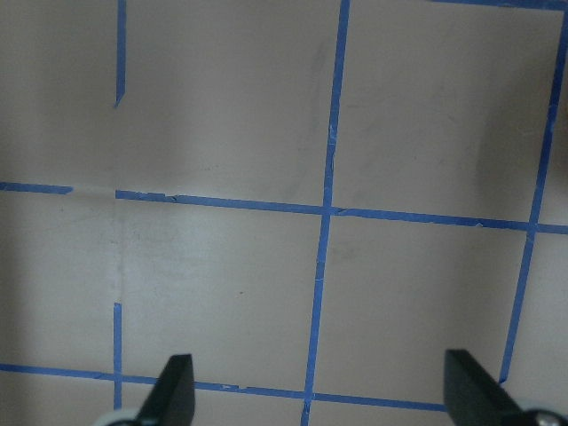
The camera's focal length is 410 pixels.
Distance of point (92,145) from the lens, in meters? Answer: 0.479
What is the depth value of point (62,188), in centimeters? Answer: 49.0
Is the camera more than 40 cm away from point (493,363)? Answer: Yes
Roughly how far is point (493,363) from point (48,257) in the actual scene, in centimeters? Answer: 56.2
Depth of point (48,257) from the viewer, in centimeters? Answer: 50.6
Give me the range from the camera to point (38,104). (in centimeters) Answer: 47.3
